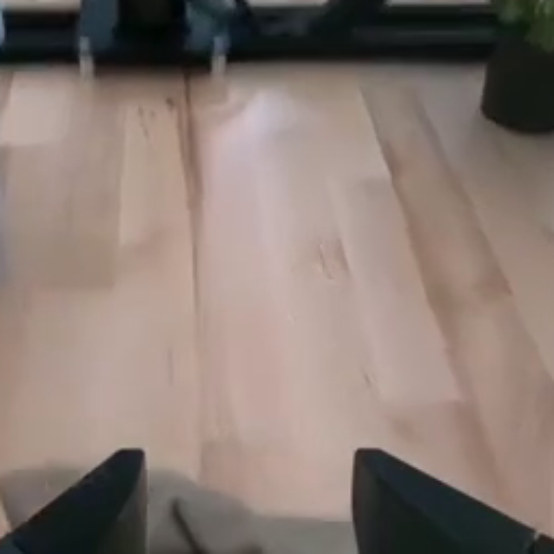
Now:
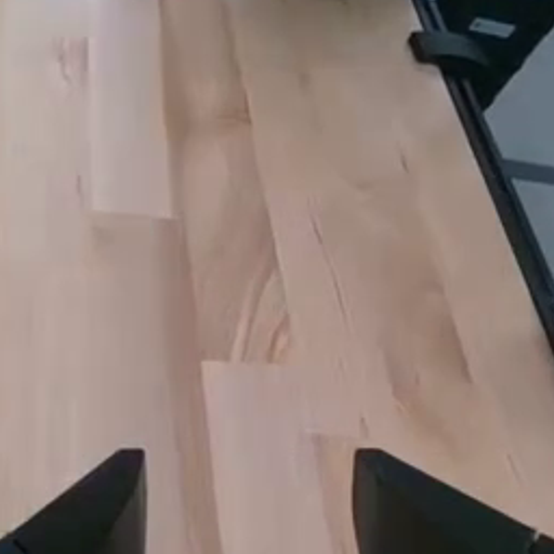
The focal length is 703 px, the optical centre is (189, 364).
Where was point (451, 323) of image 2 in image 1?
out of view
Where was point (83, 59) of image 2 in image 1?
[341, 256]
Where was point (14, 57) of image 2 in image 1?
[281, 265]
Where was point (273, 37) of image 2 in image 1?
[510, 202]
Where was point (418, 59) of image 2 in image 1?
out of view
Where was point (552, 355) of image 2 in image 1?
out of view
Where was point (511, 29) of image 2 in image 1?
out of view
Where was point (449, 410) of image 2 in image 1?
out of view
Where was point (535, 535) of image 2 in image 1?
on the gripper
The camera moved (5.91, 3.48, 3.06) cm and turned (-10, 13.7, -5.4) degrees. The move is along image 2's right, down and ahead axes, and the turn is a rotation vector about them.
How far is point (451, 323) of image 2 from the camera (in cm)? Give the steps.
Same point in image 1: out of view, so can't triangulate
Depth: about 36.1 cm
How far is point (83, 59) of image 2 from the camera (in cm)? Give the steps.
Same point in image 1: (341, 256)
Lens distortion: small
Corrected for the turn = (341, 256) rotated by (10, -13.7, 5.4) degrees = (189, 137)
Shift in x = 189 - 83 = 106 px
Pixels from centre = 189 - 189 = 0 px
Depth = (focal length * move right - pixels from centre * move ahead) / shift = (703 * 5.91 - 0 * 3.06) / 106 = (4154.73 - 0) / 106 = 4154.73 / 106 = 39.2 cm
